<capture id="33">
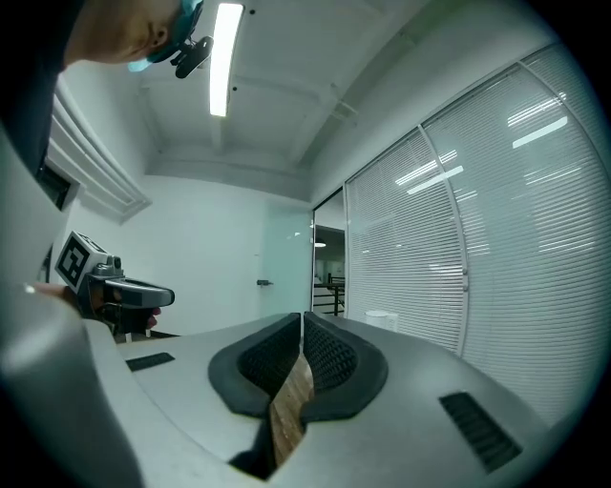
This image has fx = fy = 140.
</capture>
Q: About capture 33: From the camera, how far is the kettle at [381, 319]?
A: Along the camera's viewing axis, the kettle at [381, 319] is 72cm out.
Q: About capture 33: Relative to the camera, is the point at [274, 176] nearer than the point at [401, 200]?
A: No.
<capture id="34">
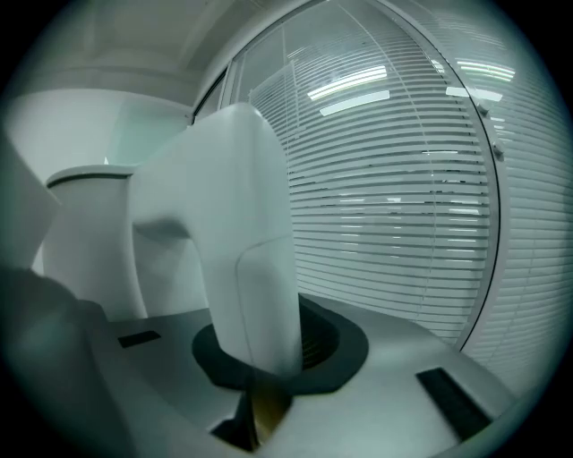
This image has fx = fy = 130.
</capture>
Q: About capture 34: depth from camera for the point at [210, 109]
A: Relative to the camera, the point at [210, 109] sits at a depth of 126cm.
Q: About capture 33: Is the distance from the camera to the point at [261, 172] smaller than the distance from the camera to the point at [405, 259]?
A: No.
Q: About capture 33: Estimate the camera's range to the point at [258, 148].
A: The camera is separated from the point at [258, 148] by 252cm.
